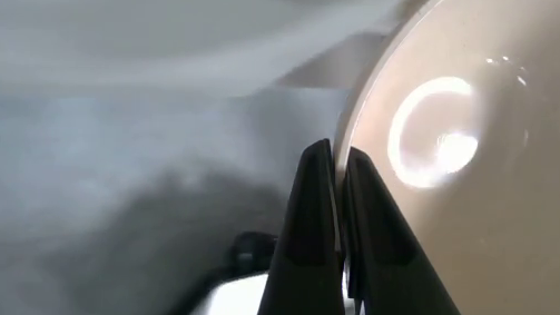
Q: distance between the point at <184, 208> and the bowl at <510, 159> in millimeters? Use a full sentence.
The point at <184, 208> and the bowl at <510, 159> are 585 mm apart.
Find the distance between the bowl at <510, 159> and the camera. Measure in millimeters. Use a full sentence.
The estimated depth of the bowl at <510, 159> from the camera is 153 mm.
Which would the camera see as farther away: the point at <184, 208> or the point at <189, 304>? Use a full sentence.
Out of the point at <184, 208> and the point at <189, 304>, the one further from the camera is the point at <184, 208>.
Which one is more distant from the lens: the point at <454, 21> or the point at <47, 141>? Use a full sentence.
Of the point at <454, 21> and the point at <47, 141>, the one farther from the camera is the point at <47, 141>.
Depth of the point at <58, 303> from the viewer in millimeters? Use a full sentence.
The range from the camera to the point at <58, 303> is 602 mm.
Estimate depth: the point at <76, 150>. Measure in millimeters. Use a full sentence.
Along the camera's viewing axis, the point at <76, 150> is 593 mm out.
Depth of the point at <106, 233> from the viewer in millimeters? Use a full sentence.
The point at <106, 233> sits 619 mm from the camera.
